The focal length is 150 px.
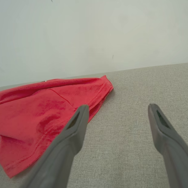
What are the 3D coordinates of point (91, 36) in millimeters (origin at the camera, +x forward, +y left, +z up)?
(627, 7, 229)

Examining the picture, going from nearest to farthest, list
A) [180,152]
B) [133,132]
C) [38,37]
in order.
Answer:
1. [180,152]
2. [133,132]
3. [38,37]

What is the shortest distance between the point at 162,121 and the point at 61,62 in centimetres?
68.2

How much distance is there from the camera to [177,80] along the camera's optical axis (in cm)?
30.7

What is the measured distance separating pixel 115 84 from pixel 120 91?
1.54 inches

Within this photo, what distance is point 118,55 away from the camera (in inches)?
24.62

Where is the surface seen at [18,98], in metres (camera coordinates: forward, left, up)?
(0.294, 0.132, -0.009)

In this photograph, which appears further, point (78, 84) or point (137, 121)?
point (78, 84)

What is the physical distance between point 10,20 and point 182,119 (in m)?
0.77

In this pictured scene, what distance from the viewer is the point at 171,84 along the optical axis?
295 mm

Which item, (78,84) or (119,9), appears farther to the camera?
(119,9)

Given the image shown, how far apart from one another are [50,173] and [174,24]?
1.996 ft

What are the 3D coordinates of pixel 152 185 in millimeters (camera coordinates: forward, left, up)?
(150, -64, -102)

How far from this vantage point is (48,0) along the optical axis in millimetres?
614

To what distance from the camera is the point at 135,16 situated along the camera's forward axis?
0.54 m

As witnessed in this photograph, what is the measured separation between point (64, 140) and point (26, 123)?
7.53 inches

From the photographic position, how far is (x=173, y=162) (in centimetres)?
6.1

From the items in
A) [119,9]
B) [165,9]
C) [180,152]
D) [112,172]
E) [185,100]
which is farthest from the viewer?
[119,9]

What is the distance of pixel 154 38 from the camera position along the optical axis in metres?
0.55

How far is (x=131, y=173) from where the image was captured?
0.17m

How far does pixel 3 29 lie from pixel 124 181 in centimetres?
80.1

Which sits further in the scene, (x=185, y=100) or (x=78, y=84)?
(x=78, y=84)

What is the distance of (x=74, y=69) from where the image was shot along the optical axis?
0.72m
